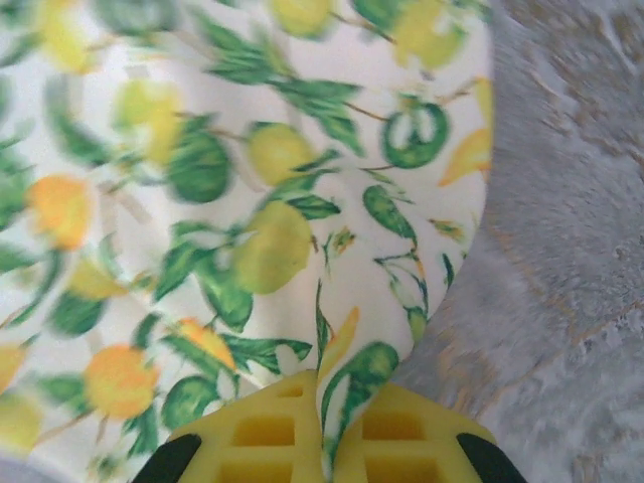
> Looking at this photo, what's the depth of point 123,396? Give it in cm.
12.1
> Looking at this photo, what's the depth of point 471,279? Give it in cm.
13.6
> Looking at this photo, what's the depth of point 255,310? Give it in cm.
10.0
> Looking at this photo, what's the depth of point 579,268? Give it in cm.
13.5
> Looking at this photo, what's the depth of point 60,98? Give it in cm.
10.5
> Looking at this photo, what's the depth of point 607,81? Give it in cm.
13.4
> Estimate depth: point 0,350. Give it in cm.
12.1
